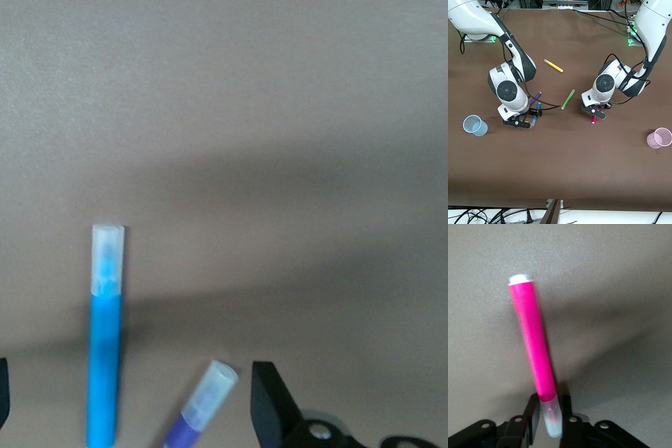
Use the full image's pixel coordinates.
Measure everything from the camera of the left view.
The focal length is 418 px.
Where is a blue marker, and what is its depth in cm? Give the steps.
Pixel: (103, 369)
Edges: (89, 342), (121, 343)
Span in the image = sqrt((121 - 89)^2 + (343 - 342)^2) = 32 px
True span: about 1.7 cm
Depth = focal length * true span / span in the image = 418 * 1.7 / 32 = 22.2 cm
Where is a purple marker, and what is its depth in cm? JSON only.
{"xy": [192, 426], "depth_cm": 22.6}
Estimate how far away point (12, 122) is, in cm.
20.4
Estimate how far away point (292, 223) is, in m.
0.210
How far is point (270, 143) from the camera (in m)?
0.202
